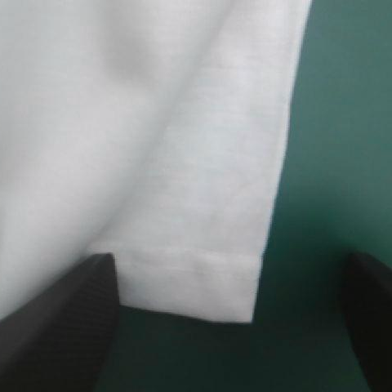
For the fingers to line up with the T-shirt seen at (190, 285), the hand should shift 1.2 centimeters to the left.
To line the gripper up with the T-shirt seen at (190, 285) in its own frame, it must move 0.4 centimeters down.
